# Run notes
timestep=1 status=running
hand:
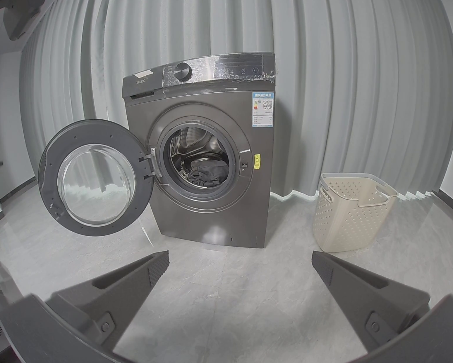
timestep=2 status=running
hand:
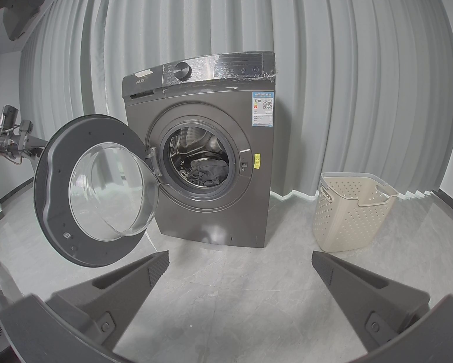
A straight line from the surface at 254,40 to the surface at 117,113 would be 1.180 metres long.
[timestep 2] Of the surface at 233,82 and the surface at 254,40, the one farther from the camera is the surface at 254,40.
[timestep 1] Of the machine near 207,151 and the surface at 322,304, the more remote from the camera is the machine near 207,151.
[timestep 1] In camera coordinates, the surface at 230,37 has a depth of 0.694 metres.
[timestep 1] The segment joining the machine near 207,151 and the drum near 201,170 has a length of 0.109 metres.
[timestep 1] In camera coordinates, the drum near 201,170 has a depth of 0.731 metres.
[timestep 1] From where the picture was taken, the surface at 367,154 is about 0.874 metres away.
